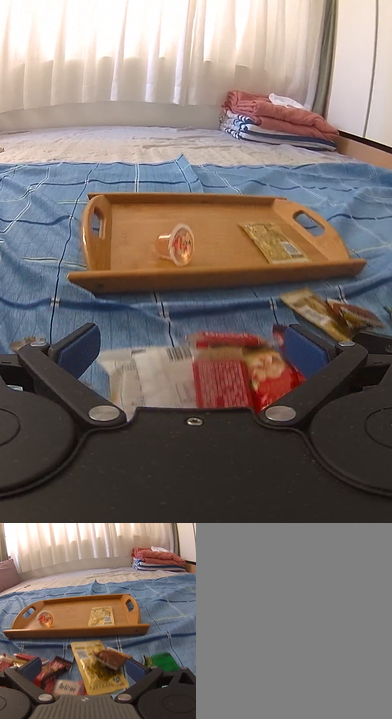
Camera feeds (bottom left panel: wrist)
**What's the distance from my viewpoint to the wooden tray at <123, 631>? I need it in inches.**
~11.2 in.

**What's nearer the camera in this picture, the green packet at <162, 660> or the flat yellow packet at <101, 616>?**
The green packet.

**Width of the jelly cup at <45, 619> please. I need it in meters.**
~0.048 m.

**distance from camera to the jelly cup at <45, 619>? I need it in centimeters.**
~35.1 cm.

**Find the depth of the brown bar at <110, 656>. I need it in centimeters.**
~21.2 cm.

